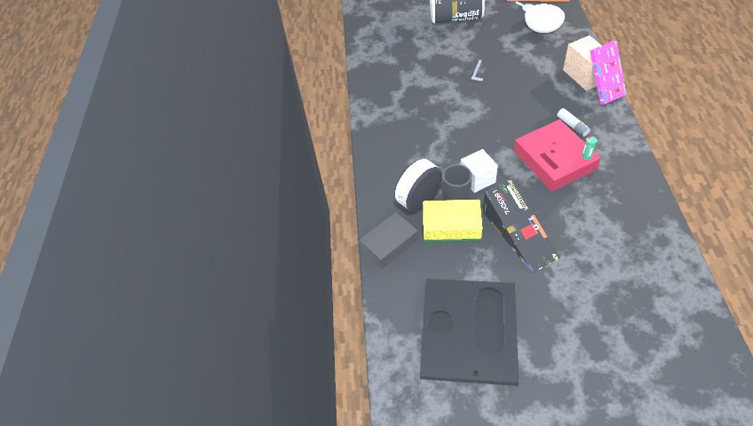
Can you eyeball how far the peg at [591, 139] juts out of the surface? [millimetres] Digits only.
41
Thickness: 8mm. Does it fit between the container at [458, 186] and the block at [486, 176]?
nope
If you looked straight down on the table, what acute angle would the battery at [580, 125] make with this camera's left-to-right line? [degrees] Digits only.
57
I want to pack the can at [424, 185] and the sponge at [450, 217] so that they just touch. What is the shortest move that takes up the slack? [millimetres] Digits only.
6
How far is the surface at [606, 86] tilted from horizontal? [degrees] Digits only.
56
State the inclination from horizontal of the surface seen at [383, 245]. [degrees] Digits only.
0
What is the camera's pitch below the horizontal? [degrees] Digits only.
53
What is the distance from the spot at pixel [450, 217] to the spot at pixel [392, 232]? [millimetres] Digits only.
96
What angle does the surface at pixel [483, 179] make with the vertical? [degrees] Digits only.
0
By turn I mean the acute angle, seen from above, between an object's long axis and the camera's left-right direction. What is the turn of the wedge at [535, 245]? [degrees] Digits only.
63
